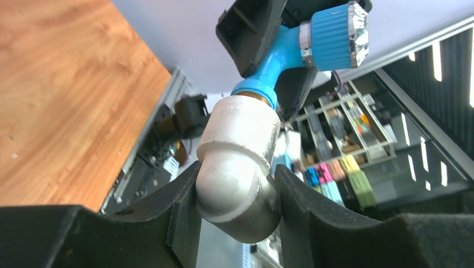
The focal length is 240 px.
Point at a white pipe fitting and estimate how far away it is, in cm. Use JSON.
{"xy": [237, 200], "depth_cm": 9.9}
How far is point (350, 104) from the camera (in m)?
4.62
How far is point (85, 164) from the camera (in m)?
0.40
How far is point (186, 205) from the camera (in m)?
0.10
